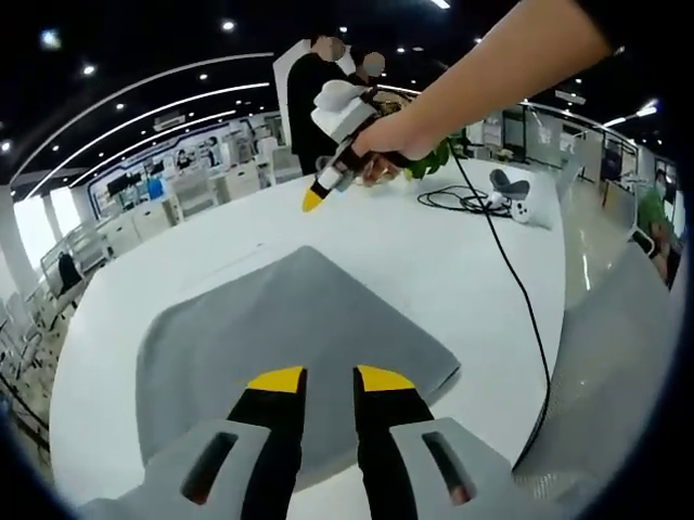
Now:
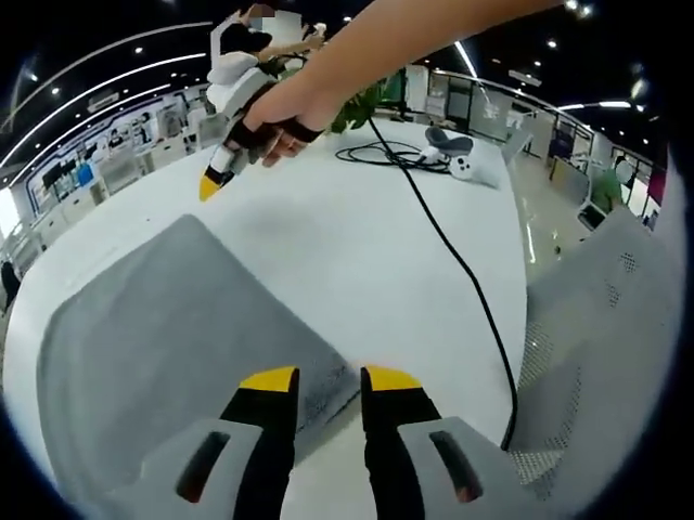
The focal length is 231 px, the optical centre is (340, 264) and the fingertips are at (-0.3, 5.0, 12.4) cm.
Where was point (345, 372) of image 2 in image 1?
[455, 373]
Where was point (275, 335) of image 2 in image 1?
[402, 344]
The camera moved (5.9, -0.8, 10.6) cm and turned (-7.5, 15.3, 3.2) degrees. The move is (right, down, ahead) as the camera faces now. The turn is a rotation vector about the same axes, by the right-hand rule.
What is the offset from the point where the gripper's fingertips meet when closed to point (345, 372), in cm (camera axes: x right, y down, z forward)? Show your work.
Match in image 1: (455, 373)
Lens distortion: too large to triangulate
Depth: about 15.5 cm
Right of the camera: about 0.4 cm
Down from the camera: about 7.8 cm
Offset = (right, down, depth) - fingertips = (0.4, 7.8, 15.5) - (-0.3, 5.0, 12.4) = (0.7, 2.8, 3.1) cm
Between the fingers? no
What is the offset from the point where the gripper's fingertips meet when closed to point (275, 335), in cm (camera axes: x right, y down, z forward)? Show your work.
Match in image 1: (402, 344)
Lens distortion: too large to triangulate
Depth: about 17.9 cm
Right of the camera: about -5.3 cm
Down from the camera: about 5.8 cm
Offset = (right, down, depth) - fingertips = (-5.3, 5.8, 17.9) - (-0.3, 5.0, 12.4) = (-5.0, 0.8, 5.5) cm
Between the fingers? no
